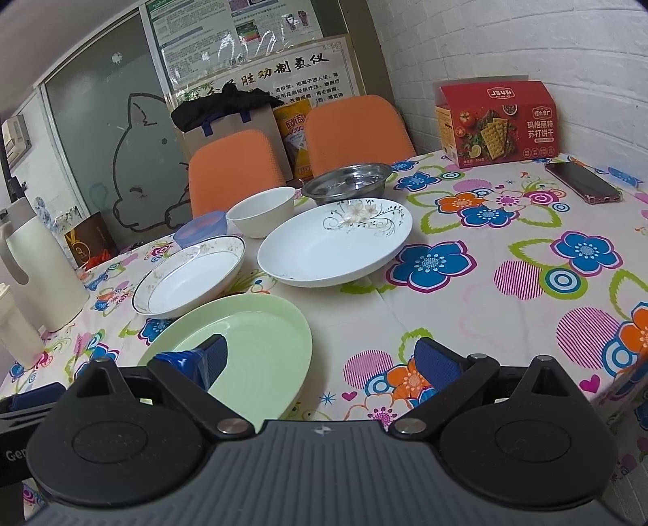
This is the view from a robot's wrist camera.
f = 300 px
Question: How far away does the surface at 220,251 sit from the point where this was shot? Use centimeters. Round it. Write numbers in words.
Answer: Forty-three centimetres.

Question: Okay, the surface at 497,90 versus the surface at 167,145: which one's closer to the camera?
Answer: The surface at 497,90.

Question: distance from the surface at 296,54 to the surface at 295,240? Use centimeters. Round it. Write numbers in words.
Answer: One hundred twenty-seven centimetres.

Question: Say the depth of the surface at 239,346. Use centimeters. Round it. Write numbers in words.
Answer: Twenty-seven centimetres.

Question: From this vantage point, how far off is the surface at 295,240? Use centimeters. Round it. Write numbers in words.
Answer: Thirty-nine centimetres.

